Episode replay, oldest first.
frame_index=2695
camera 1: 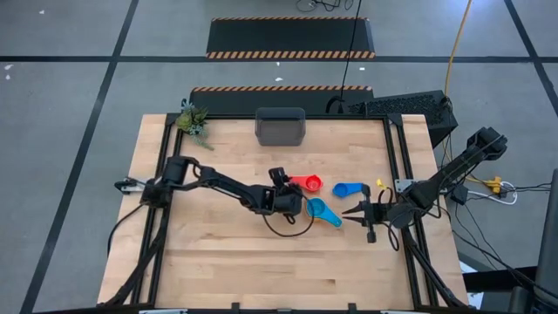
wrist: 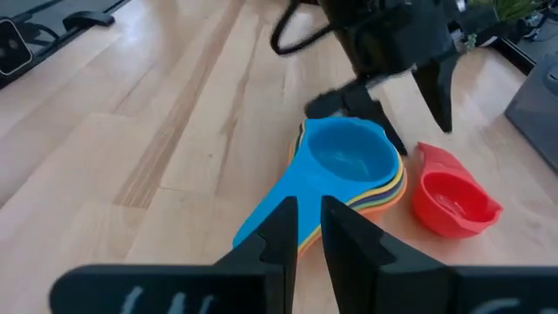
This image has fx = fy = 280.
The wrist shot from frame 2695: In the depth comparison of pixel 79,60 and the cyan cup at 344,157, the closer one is the cyan cup at 344,157.
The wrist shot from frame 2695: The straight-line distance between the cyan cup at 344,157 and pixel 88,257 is 7.3 in.
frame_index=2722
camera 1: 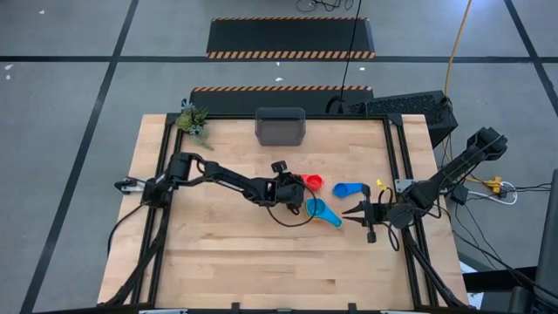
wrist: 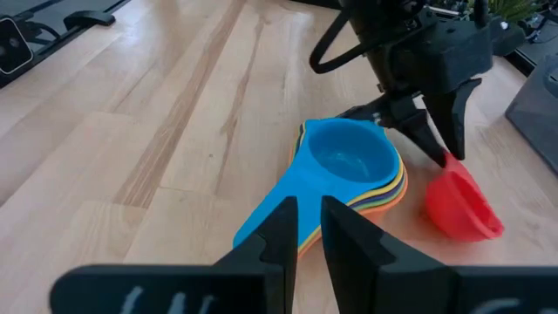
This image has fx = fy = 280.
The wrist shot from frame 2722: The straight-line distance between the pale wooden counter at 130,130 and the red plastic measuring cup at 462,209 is 11.2 in.
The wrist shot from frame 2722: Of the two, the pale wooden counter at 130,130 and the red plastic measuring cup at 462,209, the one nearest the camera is the red plastic measuring cup.
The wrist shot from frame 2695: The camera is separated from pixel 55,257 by 6.9 in.
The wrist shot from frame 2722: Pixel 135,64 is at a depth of 13.3 in.
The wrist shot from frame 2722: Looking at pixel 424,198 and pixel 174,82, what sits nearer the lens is pixel 424,198.
